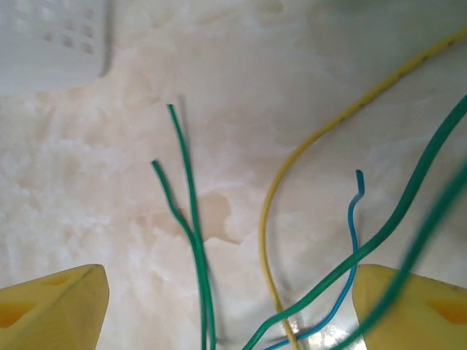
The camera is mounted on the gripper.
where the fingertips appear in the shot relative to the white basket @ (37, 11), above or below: below
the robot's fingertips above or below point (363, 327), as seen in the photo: above
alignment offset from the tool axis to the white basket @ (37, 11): left: 0.098m, up: 0.070m
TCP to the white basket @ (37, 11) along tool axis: 0.110m
